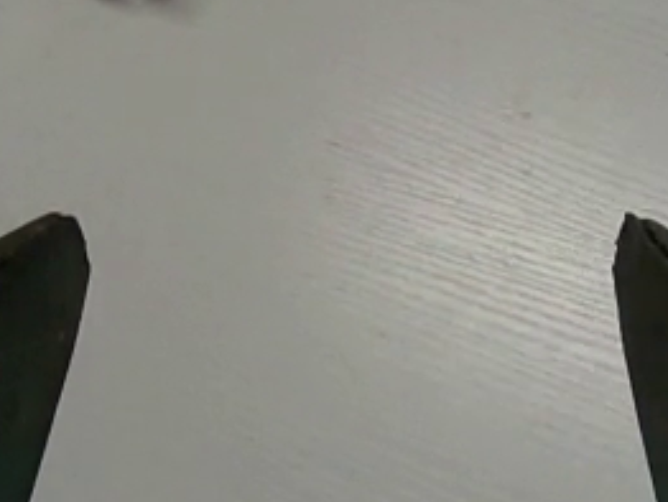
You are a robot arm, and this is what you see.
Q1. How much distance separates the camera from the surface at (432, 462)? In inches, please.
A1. It's 13.8 in away.

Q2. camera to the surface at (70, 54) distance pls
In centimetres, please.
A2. 43.8 cm, roughly.

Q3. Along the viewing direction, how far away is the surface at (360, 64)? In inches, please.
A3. That's 15.6 in.

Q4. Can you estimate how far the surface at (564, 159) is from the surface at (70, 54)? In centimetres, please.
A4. Straight line: 22.1 cm.

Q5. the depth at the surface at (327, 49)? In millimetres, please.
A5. Close to 402 mm.

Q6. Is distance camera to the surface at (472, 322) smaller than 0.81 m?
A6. Yes

